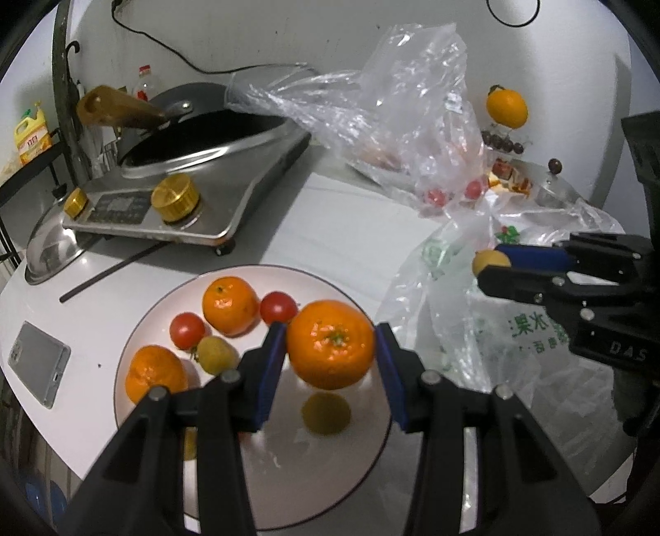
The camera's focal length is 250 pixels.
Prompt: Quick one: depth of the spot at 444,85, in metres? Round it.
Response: ~0.24 m.

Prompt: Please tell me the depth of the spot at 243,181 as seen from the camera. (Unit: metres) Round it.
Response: ~0.19 m.

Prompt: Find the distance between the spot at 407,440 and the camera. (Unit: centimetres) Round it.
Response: ~12 cm.

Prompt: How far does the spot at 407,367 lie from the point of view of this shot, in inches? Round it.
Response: ~3 in.

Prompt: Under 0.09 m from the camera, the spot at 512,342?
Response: No.

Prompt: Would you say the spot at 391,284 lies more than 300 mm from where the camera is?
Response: No.

